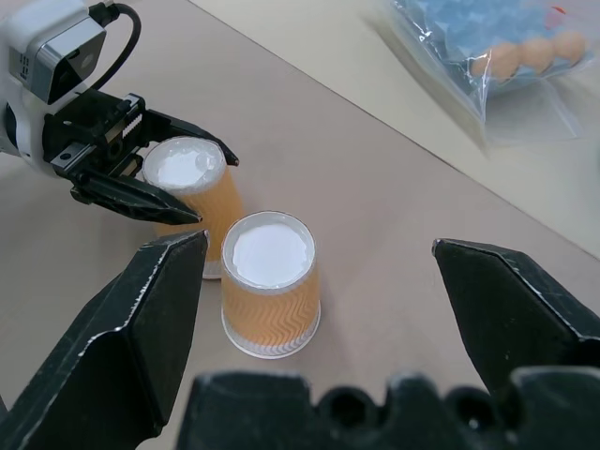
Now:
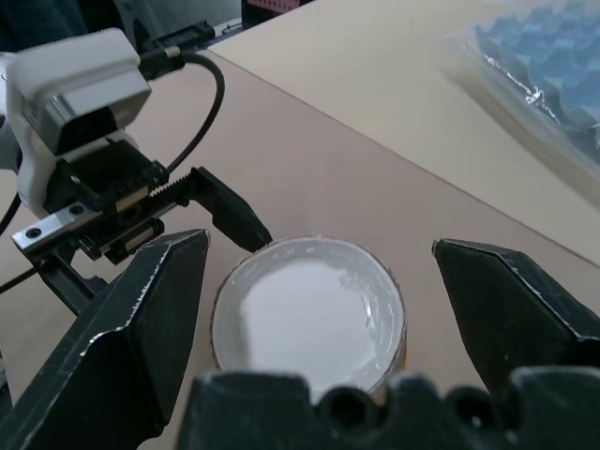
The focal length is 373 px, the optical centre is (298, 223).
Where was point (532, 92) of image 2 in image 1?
[424, 32]
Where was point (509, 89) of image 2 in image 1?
[409, 31]
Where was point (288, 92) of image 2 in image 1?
[218, 21]
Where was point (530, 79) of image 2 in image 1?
[425, 22]
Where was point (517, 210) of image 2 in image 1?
[404, 129]
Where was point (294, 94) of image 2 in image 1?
[224, 23]
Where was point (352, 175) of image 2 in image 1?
[272, 96]
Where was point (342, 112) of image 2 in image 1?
[268, 42]
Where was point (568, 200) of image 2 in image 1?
[443, 124]
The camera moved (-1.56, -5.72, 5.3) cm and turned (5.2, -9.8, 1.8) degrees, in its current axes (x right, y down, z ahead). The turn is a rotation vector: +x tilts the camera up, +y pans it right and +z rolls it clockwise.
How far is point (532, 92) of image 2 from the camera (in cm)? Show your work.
Same point in image 1: (424, 32)
Lens distortion: small
Without the rotation = (424, 32) rotated by (-5.2, 9.8, -1.8) degrees = (487, 56)
Shift in x = 487 - 532 = -45 px
Pixels from centre = 487 - 298 = 189 px
Depth = (focal length * move right - pixels from centre * move ahead) / shift = (373 * (-1.56) - 189 * 5.3) / (-45) = (-581.88 - 1001.7) / (-45) = -1583.58 / (-45) = 35.2 cm
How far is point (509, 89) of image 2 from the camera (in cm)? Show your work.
Same point in image 1: (409, 31)
Lens distortion: small
Without the rotation = (409, 31) rotated by (-5.2, 9.8, -1.8) degrees = (470, 57)
Shift in x = 470 - 509 = -39 px
Pixels from centre = 470 - 298 = 172 px
Depth = (focal length * move right - pixels from centre * move ahead) / shift = (373 * (-1.56) - 172 * 5.3) / (-39) = (-581.88 - 911.6) / (-39) = -1493.48 / (-39) = 38.3 cm
